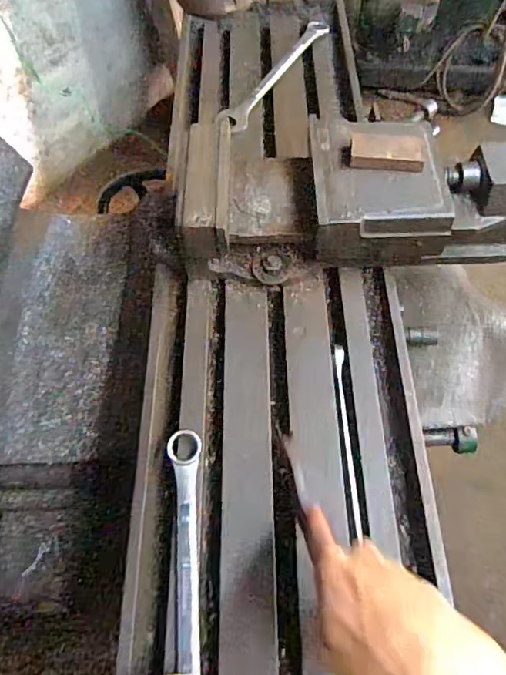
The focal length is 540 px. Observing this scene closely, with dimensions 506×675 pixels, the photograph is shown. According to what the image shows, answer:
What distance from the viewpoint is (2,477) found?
715 millimetres

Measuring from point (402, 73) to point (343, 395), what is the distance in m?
1.780

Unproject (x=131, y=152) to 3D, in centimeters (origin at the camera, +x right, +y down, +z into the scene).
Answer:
(-45.0, -68.8, 193.8)

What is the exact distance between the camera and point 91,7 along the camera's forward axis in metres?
1.545

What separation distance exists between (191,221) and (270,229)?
0.292ft

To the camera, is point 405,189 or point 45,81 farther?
point 45,81

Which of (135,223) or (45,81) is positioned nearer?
(135,223)

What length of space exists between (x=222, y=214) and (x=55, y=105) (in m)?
1.420

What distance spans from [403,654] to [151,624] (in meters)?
0.264

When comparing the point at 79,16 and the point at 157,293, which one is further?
the point at 79,16

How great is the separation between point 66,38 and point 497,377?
1538mm

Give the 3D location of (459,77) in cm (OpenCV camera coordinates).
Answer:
(77.1, -97.2, 186.6)

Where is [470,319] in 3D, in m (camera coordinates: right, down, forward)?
(0.303, -0.028, 0.738)

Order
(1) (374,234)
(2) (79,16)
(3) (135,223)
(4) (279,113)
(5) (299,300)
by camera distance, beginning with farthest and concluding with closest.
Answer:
(2) (79,16) > (3) (135,223) > (4) (279,113) > (5) (299,300) > (1) (374,234)

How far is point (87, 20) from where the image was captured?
5.097ft

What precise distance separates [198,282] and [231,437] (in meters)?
0.169

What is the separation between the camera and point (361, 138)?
516 mm

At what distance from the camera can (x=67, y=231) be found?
0.849 metres

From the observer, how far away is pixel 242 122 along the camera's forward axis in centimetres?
68.6

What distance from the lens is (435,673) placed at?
28.8 cm

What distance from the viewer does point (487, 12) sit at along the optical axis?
1.715 metres

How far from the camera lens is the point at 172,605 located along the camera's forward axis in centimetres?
46.8

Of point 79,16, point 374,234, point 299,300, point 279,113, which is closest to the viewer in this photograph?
point 374,234
